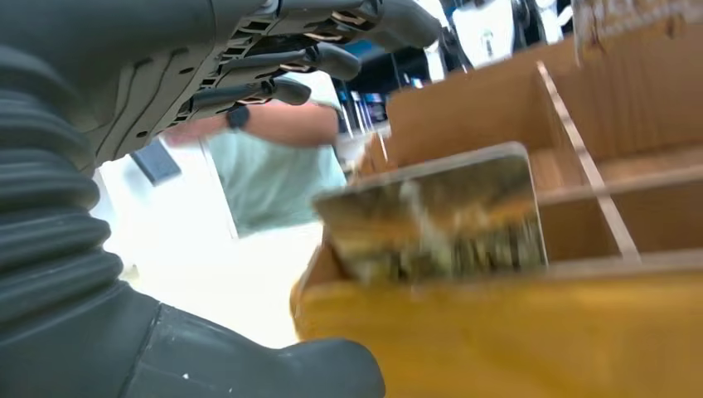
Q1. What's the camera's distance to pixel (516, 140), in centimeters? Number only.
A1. 22

